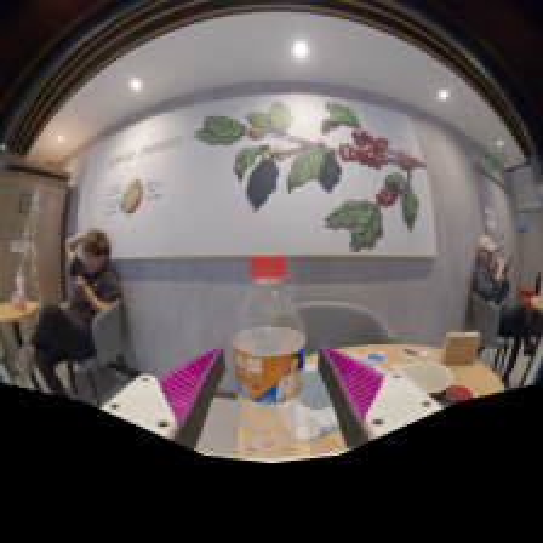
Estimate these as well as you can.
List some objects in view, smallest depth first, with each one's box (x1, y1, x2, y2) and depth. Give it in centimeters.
1. dark red lid: [250, 255, 286, 279]; 16.5 cm
2. gray chair: [68, 301, 121, 407]; 99.4 cm
3. gray chair: [296, 301, 395, 356]; 107.4 cm
4. coffee cherry wall poster: [194, 99, 424, 252]; 119.1 cm

